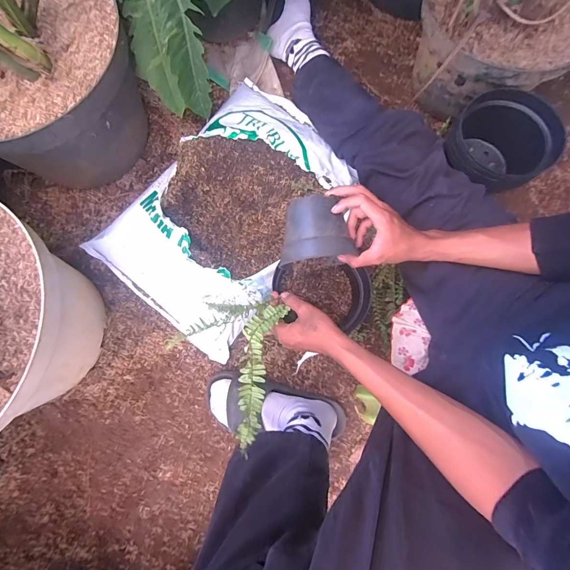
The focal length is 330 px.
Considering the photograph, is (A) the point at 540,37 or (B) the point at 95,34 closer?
(B) the point at 95,34

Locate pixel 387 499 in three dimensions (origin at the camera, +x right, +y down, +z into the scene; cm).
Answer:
(9.4, 19.9, 33.5)

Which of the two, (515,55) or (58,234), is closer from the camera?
(515,55)

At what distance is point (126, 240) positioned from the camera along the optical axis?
0.651 m

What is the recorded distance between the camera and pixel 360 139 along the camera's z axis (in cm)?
60.3

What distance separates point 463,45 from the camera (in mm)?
576

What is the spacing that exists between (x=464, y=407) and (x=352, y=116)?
537 mm

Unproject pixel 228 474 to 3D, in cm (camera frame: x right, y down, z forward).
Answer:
(-8.0, 25.7, 47.0)

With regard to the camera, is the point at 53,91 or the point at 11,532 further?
the point at 11,532

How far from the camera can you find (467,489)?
1.133 feet

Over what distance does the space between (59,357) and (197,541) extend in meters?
0.417

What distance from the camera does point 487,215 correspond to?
0.516 meters

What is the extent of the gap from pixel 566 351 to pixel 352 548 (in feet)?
0.827

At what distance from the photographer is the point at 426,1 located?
61.5 cm

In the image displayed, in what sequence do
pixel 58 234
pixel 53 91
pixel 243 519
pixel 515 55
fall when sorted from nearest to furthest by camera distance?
pixel 243 519, pixel 53 91, pixel 515 55, pixel 58 234

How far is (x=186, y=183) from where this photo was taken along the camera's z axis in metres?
0.657

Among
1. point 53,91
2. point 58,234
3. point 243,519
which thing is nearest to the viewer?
point 243,519

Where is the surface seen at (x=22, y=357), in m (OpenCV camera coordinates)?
(-0.338, 0.091, 0.410)

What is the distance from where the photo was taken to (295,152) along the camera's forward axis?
66.0 cm

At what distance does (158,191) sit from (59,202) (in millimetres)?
273

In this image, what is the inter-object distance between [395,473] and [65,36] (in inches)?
30.15

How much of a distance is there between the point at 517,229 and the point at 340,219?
0.734 feet

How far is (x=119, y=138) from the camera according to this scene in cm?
60.9
